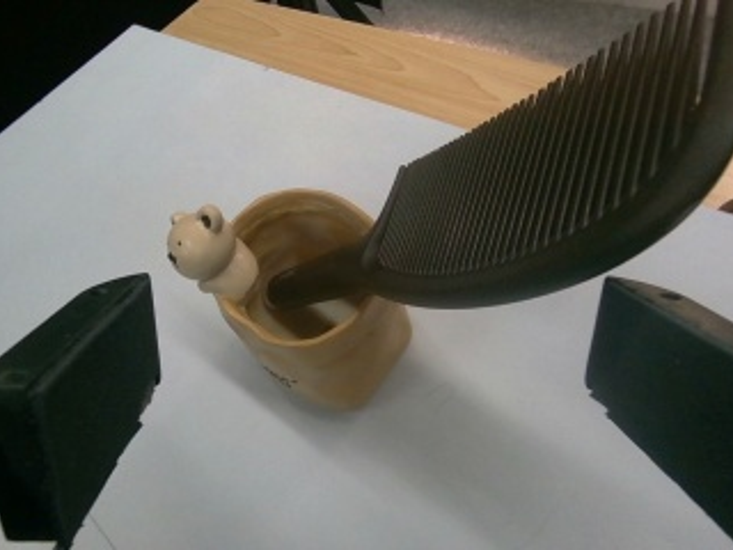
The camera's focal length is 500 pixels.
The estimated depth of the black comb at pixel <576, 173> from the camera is 9 cm.
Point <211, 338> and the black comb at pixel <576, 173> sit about 22 cm from each other.
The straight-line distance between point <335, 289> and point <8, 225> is 32 cm.
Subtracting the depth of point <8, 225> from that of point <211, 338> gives -9 cm.
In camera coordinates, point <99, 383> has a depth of 7 cm.
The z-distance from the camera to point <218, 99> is 39 cm.
